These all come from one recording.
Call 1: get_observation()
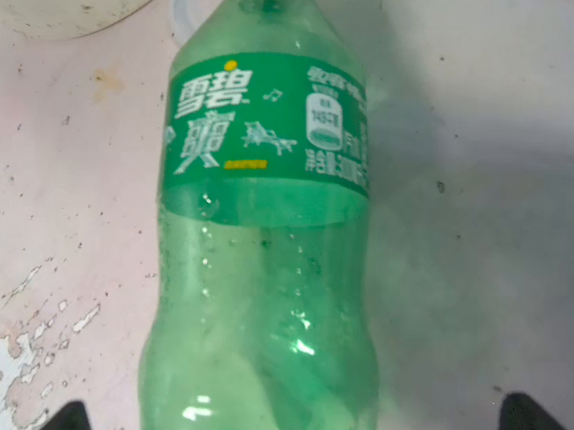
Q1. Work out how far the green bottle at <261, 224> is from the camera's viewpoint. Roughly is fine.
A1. roughly 11 centimetres

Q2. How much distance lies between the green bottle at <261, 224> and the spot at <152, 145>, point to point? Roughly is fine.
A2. roughly 11 centimetres

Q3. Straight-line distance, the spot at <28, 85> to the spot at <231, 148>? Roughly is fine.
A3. roughly 20 centimetres

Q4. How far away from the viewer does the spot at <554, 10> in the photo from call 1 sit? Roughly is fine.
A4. roughly 14 centimetres

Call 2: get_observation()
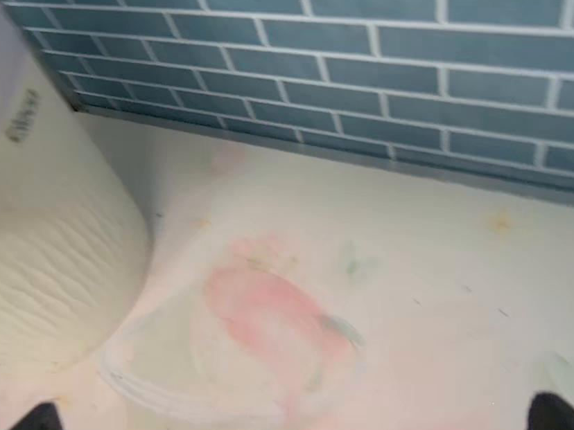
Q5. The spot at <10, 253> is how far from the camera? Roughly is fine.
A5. roughly 39 centimetres

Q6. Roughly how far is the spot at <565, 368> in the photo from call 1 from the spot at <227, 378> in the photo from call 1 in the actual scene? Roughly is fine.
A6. roughly 9 centimetres

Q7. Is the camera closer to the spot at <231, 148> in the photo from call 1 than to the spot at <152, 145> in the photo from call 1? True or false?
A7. true

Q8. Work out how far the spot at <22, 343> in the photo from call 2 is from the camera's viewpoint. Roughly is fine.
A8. roughly 45 centimetres

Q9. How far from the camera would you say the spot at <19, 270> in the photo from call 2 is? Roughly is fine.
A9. roughly 40 centimetres

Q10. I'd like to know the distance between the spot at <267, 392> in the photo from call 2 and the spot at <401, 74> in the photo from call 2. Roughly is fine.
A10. roughly 31 centimetres

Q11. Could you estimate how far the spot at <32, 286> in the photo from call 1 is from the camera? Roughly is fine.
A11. roughly 22 centimetres

